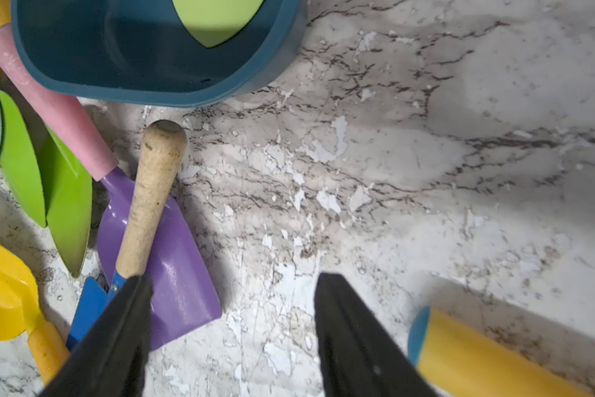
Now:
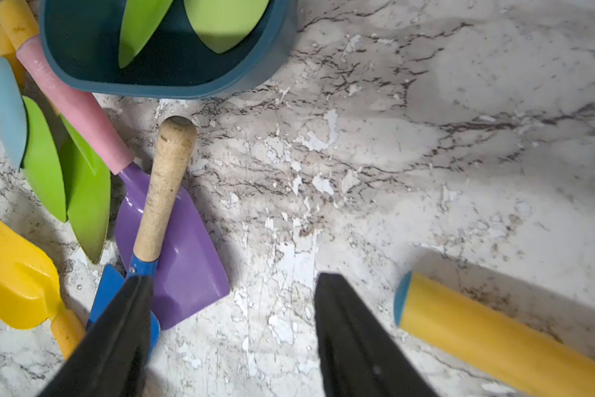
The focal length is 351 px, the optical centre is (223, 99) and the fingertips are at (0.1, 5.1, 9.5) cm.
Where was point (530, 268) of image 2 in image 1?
[568, 309]
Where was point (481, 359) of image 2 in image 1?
out of view
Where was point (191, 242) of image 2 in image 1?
[180, 257]
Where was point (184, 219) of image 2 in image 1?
[172, 231]
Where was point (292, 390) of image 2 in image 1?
out of view
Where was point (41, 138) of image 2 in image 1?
[17, 136]
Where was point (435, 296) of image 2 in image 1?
[454, 336]
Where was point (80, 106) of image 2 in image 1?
[57, 104]
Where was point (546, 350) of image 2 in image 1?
out of view
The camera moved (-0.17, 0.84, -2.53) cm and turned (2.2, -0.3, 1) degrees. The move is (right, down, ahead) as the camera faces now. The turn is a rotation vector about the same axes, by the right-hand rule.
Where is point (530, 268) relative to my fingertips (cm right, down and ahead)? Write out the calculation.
In image 1: (568, 309)
Lens distortion: small
Corrected for the turn = (568, 309) rotated by (-2.2, 0.3, -1) degrees = (584, 323)
Parallax in y = 323 - 268 = 55 px
Pixels from centre = 323 - 99 = 224 px
Depth = (focal length · move down - pixels from centre · move ahead) / parallax = (351 · 0.84 - 224 · (-2.53)) / 55 = (294.84 - (-566.72)) / 55 = 861.56 / 55 = 15.7 cm
Right of the camera ≈ 13.8 cm
Down from the camera ≈ 7.1 cm
Offset = (right, down, depth) - fingertips = (13.8, 7.1, 15.7) - (0.1, 5.1, 9.5) = (13.7, 2.0, 6.2) cm
Between the fingers? no
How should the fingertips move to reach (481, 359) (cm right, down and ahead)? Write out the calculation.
In image 1: out of view, so can't triangulate
Depth by eye ≈ 14.7 cm
Right of the camera ≈ 10.8 cm
Down from the camera ≈ 10.2 cm
Offset = (right, down, depth) - fingertips = (10.8, 10.2, 14.7) - (0.1, 5.1, 9.5) = (10.7, 5.1, 5.2) cm
Between the fingers? no
